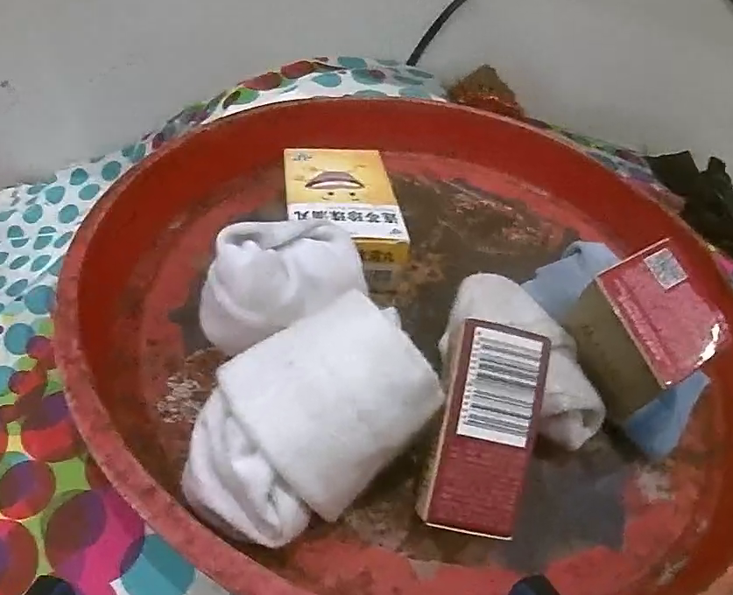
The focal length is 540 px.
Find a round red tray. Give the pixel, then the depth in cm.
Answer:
[137,482], 12.3 cm

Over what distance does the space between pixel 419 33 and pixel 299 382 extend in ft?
1.279

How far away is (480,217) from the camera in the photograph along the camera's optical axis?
30.8 cm

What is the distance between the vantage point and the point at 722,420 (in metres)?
0.218

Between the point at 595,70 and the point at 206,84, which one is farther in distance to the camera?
the point at 206,84

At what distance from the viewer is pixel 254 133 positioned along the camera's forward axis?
30.3cm

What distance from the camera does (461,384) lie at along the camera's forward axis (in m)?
0.151

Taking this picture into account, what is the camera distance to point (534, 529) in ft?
0.552

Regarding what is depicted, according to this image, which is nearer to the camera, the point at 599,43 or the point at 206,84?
the point at 599,43

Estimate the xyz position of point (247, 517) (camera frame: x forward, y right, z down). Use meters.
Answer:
(0.140, -0.033, 0.061)

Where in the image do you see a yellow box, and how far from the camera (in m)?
(343,198), 0.246 m

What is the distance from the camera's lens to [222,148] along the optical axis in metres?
0.290

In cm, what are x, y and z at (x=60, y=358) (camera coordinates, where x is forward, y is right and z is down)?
(15.1, -9.6, 1.5)

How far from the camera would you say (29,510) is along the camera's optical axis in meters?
0.148

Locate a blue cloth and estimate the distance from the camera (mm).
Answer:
(666,418), 190 mm

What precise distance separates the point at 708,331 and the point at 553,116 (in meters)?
0.343

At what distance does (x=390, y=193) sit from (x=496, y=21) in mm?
263

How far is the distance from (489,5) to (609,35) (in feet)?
0.332

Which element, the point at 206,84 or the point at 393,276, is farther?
the point at 206,84

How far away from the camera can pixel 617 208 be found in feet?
1.025
